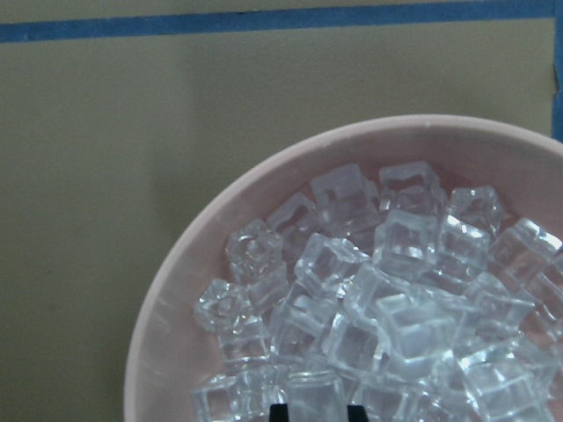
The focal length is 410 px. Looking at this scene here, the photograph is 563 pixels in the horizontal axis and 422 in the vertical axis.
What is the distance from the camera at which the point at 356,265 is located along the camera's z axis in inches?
6.80

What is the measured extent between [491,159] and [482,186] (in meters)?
0.029

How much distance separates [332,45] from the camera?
0.714 feet

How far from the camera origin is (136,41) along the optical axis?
0.722 feet

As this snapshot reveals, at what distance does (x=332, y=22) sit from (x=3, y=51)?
18.0 cm

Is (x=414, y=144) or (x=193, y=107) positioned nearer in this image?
(x=414, y=144)

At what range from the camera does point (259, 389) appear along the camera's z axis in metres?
0.180

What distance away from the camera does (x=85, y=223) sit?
0.760 ft

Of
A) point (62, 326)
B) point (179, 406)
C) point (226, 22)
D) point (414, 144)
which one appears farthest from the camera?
point (62, 326)

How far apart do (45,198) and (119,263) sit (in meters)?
0.055

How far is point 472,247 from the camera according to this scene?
172 mm

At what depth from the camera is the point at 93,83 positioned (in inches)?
8.78

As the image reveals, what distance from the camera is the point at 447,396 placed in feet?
0.558

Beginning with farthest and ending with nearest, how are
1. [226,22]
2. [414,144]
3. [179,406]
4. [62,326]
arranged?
[62,326] → [226,22] → [179,406] → [414,144]

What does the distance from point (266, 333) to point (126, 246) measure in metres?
0.101

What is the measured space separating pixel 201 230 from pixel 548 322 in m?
0.155

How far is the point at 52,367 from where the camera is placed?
0.792 ft

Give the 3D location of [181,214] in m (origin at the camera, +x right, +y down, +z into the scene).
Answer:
(-0.057, 0.002, 0.230)

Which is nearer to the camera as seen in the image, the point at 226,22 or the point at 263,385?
the point at 263,385

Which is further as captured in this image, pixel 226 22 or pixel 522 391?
pixel 226 22

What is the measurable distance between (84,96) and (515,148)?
21.1 cm

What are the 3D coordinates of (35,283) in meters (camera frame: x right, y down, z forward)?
(-0.144, 0.043, 0.236)

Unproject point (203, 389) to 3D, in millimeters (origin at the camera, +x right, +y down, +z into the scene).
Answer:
(-35, 80, 181)
